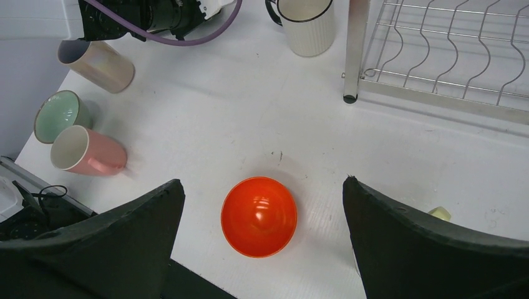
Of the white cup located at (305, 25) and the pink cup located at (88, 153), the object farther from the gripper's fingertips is the pink cup.
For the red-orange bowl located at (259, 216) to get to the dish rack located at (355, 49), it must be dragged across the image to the right.
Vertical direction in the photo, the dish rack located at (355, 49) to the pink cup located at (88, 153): down.
